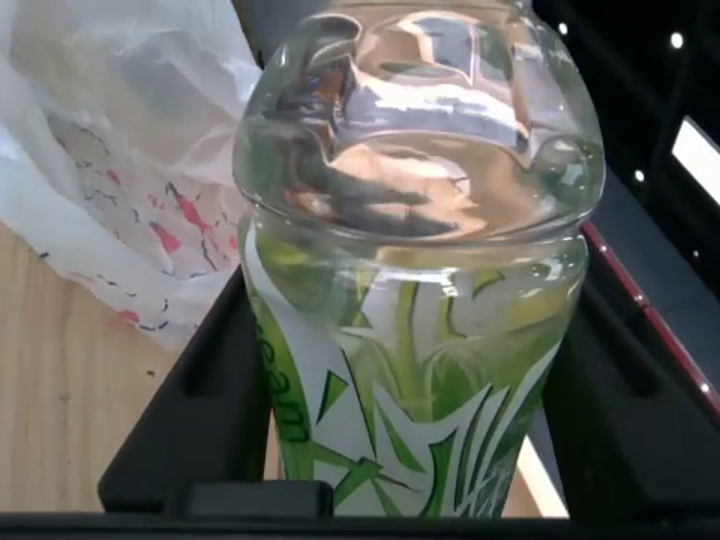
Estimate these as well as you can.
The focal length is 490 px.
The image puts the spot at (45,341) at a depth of 26.6 centimeters.
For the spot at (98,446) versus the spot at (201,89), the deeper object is the spot at (201,89).
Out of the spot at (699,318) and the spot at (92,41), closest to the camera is the spot at (92,41).
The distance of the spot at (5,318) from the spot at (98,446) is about 8.1 centimeters.
